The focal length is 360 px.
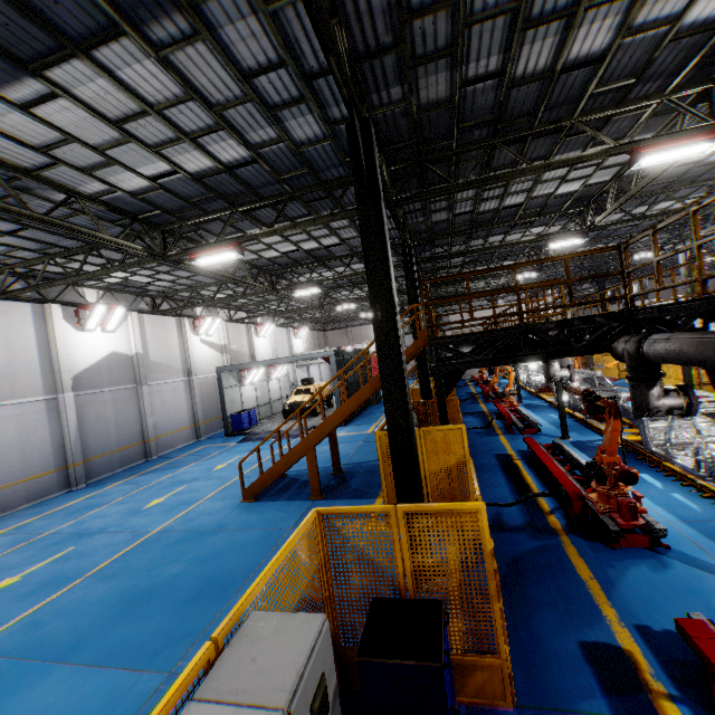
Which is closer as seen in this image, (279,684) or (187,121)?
(279,684)

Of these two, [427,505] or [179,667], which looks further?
[179,667]

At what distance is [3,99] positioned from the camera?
237 inches

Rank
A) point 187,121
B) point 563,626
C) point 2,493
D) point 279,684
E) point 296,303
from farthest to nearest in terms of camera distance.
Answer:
point 296,303 → point 2,493 → point 187,121 → point 563,626 → point 279,684

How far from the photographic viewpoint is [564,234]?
620 inches

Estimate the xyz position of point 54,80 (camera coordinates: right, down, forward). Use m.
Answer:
(-4.99, -4.55, 5.88)

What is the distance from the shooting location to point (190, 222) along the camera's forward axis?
1155 centimetres

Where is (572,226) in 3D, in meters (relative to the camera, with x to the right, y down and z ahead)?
(11.23, -6.86, 18.67)

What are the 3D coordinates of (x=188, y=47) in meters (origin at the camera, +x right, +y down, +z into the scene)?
(-2.66, -4.87, 5.61)

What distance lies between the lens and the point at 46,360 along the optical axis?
14.9 metres

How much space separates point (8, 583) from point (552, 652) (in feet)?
36.2

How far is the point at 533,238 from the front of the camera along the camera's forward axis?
16047mm

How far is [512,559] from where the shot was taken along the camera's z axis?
21.2ft

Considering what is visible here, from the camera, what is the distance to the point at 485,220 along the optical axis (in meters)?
15.9

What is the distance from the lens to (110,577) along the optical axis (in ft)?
25.5

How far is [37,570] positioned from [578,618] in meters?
11.4

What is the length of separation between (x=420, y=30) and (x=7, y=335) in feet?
56.1

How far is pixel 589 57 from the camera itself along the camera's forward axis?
6.99 m

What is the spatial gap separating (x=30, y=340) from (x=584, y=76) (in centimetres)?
2001

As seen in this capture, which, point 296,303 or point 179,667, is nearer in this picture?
point 179,667

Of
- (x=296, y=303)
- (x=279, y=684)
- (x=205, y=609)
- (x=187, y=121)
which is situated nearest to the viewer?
(x=279, y=684)

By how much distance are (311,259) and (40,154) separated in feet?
37.9

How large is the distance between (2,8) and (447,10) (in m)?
6.19
